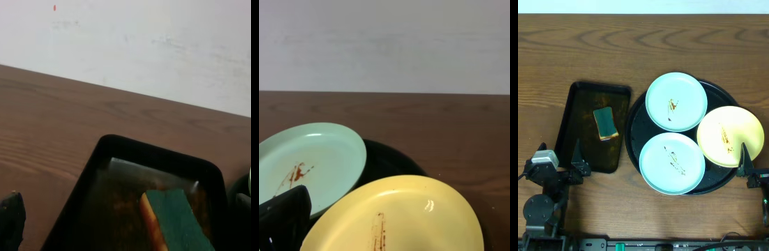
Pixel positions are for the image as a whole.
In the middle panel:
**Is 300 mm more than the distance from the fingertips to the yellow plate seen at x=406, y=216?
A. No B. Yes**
B

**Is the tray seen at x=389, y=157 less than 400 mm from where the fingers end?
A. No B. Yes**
B

